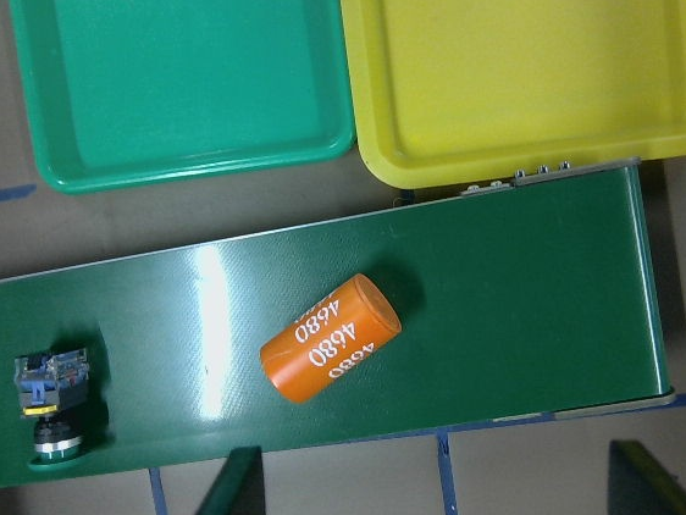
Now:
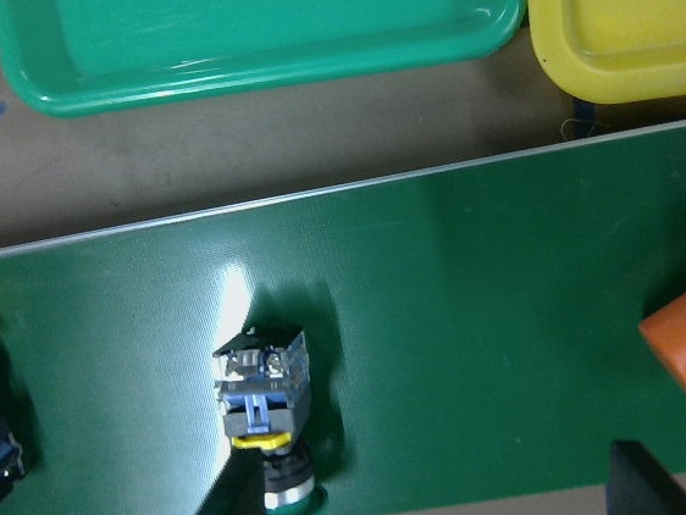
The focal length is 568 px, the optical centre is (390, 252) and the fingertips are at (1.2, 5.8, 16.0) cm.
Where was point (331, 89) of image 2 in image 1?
[244, 178]
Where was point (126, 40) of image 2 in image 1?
[115, 146]
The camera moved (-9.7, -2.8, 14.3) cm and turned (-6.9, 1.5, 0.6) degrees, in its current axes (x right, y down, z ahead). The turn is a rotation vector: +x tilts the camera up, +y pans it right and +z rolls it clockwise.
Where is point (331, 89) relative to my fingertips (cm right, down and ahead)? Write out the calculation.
Match in image 1: (244, 178)
Lens distortion: small
Without the rotation = (244, 178) rotated by (6.9, -1.5, -0.6) degrees = (223, 108)
Shift in x = 223 − 331 = -108 px
Pixels from centre = 223 − 390 = -167 px
Depth = (focal length × move right − pixels from centre × move ahead) ÷ shift = (568 × (-9.7) − (-167) × 14.3) ÷ (-108) = (-5509.6 − (-2388.1)) ÷ (-108) = -3121.5 ÷ (-108) = 28.9 cm
Right of the camera = (x − centre x) × depth ÷ focal length = (331 − 390) × 28.9 ÷ 568 = -3.0 cm
Down from the camera = (y − centre y) × depth ÷ focal length = (89 − 252) × 28.9 ÷ 568 = -8.3 cm
Offset = (right, down, depth) − fingertips = (-3.0, -8.3, 28.9) − (1.2, 5.8, 16.0) = (-4.2, -14.1, 12.9) cm
If I closed now, would that point be between the fingertips? no
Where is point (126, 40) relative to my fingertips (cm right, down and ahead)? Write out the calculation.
Match in image 1: (115, 146)
Lens distortion: small
Without the rotation = (115, 146) rotated by (6.9, -1.5, -0.6) degrees = (86, 74)
Shift in x = 86 − 126 = -40 px
Pixels from centre = 86 − 390 = -304 px
Depth = (focal length × move right − pixels from centre × move ahead) ÷ shift = (568 × (-9.7) − (-304) × 14.3) ÷ (-40) = (-5509.6 − (-4347.2)) ÷ (-40) = -1162.4 ÷ (-40) = 29.1 cm
Right of the camera = (x − centre x) × depth ÷ focal length = (126 − 390) × 29.1 ÷ 568 = -13.5 cm
Down from the camera = (y − centre y) × depth ÷ focal length = (40 − 252) × 29.1 ÷ 568 = -10.9 cm
Offset = (right, down, depth) − fingertips = (-13.5, -10.9, 29.1) − (1.2, 5.8, 16.0) = (-14.7, -16.7, 13.1) cm
If I closed now, would that point be between the fingertips? no
